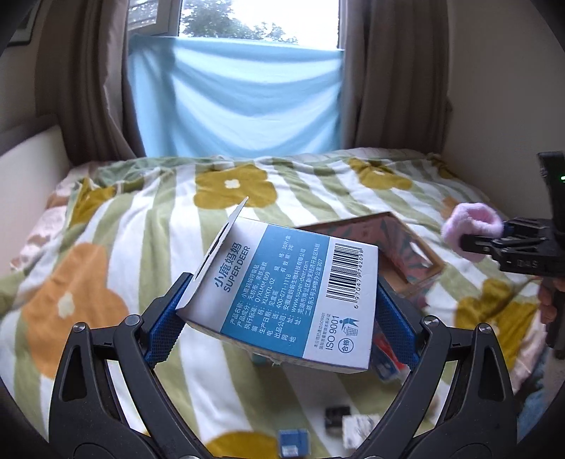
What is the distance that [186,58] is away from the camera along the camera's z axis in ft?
2.440

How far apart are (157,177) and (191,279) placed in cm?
66.1

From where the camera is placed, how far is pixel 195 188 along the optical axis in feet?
2.074

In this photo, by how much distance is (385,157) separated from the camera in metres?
0.943

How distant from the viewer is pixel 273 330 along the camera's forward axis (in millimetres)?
78

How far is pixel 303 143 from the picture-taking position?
1150 millimetres

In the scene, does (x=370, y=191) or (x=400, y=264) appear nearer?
(x=400, y=264)

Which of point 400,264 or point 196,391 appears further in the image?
point 400,264

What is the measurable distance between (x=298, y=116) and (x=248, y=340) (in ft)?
3.754

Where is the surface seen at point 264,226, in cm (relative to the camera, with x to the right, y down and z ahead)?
(-1.0, 0.6, 11.4)

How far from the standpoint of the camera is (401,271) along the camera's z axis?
376mm

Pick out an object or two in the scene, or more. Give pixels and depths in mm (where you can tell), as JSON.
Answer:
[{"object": "window", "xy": [261, 21]}, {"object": "bed", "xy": [148, 226], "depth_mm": 409}]

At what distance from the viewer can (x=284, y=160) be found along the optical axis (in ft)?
2.624

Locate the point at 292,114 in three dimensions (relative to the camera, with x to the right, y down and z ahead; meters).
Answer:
(0.049, -0.523, 1.050)

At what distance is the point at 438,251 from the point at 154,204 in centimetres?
74.7

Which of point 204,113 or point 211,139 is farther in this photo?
point 211,139

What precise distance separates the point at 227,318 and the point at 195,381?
25.1 cm

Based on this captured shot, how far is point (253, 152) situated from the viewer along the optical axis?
1104mm
